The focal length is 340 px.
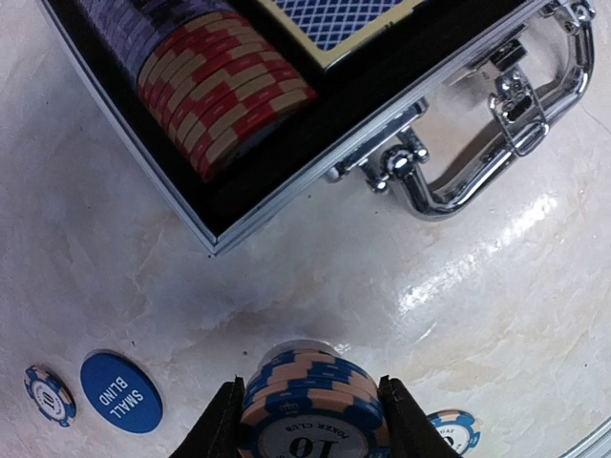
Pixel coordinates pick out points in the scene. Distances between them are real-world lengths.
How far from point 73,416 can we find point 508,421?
0.237m

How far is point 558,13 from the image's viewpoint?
0.077m

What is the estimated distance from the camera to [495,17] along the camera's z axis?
0.074 metres

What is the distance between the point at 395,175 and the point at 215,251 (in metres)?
0.053

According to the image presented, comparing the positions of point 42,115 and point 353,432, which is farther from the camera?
point 42,115

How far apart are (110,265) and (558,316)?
20.0cm

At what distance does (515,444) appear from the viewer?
13.1cm

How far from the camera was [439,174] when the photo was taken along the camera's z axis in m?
0.114

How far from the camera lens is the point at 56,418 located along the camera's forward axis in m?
0.143

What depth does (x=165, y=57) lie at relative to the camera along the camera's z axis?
0.071 meters

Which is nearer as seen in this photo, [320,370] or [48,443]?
[320,370]

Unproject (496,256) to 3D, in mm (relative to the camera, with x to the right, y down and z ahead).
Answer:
(74, 10, 117)

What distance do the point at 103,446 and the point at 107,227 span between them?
0.141 metres

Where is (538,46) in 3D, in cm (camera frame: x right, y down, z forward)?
(9.5, -7.5, 10.1)

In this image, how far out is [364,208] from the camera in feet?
0.387

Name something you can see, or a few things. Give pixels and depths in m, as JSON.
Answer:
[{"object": "loose blue chip", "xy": [49, 395], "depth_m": 0.140}, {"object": "blue deck", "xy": [334, 17], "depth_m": 0.084}]

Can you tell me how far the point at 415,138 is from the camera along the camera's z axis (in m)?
0.085

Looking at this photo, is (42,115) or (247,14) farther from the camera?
(42,115)
